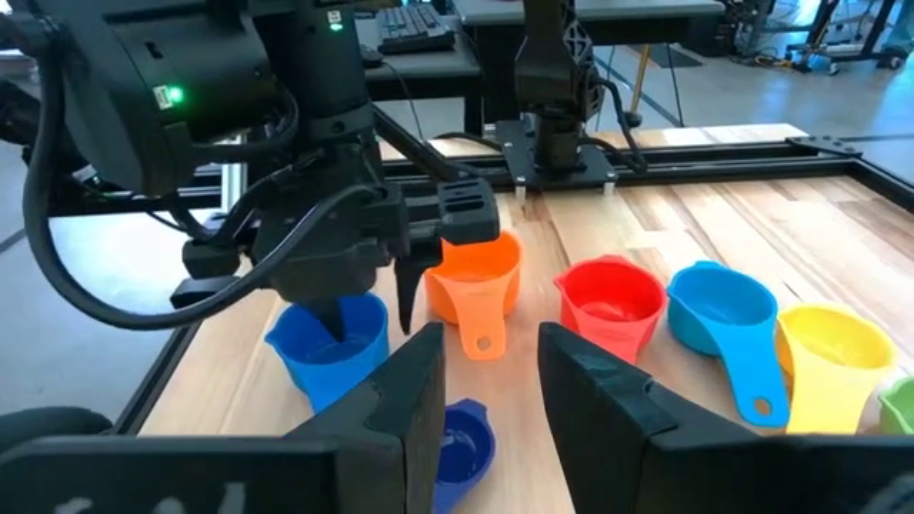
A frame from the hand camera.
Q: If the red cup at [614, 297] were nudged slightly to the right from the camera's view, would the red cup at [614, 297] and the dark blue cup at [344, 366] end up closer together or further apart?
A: further apart
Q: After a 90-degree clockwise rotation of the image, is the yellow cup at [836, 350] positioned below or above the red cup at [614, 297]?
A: below
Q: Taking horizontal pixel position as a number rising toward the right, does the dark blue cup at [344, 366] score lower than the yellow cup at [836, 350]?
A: yes
